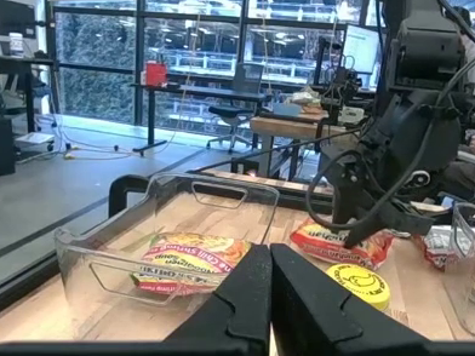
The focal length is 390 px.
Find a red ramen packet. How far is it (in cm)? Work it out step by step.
Location: (314, 239)
Edges: (291, 237), (387, 251)
Size in the image = √((387 - 291)² + (251 - 237)²) = 97 px
Actual size ≈ 13.6 cm
Distance from the camera = focal length · actual size / size in the image = 390 · 13.6 / 97 = 54.7 cm
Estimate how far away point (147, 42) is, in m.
4.81
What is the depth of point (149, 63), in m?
4.46
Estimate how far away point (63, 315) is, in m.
0.40
